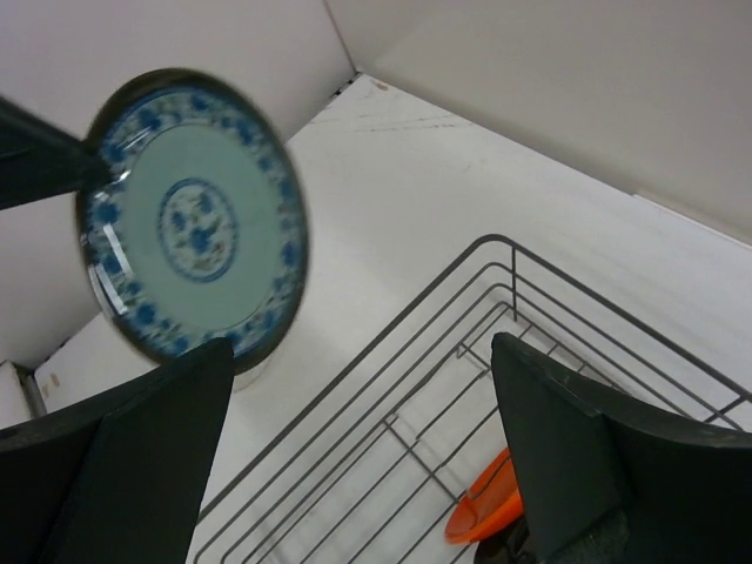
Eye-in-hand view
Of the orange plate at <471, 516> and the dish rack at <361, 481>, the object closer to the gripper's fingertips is the orange plate.
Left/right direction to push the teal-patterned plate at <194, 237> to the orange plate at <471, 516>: right.
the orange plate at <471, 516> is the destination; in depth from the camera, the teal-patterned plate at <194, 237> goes farther
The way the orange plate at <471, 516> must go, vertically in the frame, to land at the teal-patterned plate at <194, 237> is up.
